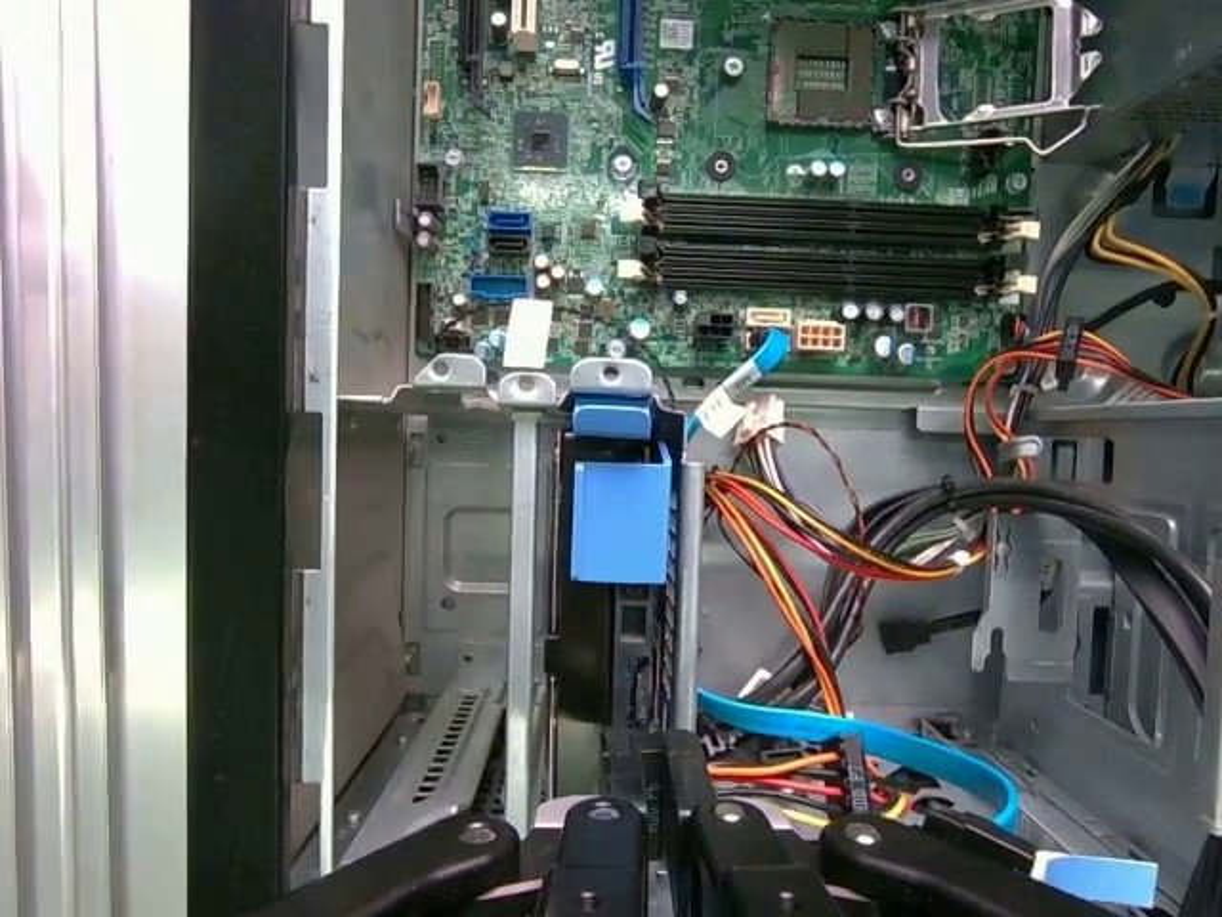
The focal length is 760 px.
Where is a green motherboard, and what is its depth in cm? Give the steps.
Pixel: (736, 109)
Edge pixels: (417, 182), (1026, 192)
Size in pixels = √((1026 − 417)² + (192 − 182)²) = 609 px
Real size ≈ 24.0 cm
Depth = focal length × real size / size in pixels = 760 × 24.0 / 609 = 30.0 cm
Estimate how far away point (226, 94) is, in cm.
14.1
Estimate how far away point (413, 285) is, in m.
0.30
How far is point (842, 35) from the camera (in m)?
0.29
